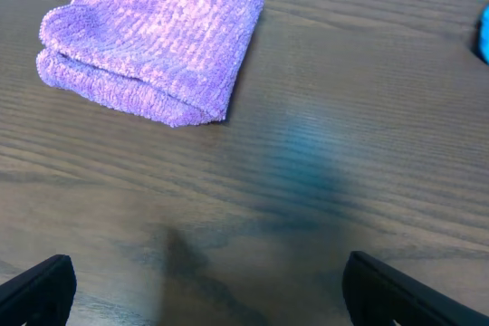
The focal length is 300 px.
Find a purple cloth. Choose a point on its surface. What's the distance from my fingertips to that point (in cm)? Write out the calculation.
Where the fingertips would meet: pixel (200, 267), depth: about 9.5 cm
Purple cloth: pixel (145, 54), depth: about 21.4 cm
Forward = object depth - fingertip depth = 21.4 - 9.5 = 11.9 cm
Right of the fingertips: about -4.2 cm
Down from the fingertips: about -11.3 cm
Distance = sqrt(forward^2 + right^2 + down^2) = sqrt(11.9^2 + (-4.2)^2 + (-11.3)^2) = 16.9 cm
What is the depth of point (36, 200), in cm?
19.5
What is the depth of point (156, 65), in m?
0.204
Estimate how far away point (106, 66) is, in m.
0.208
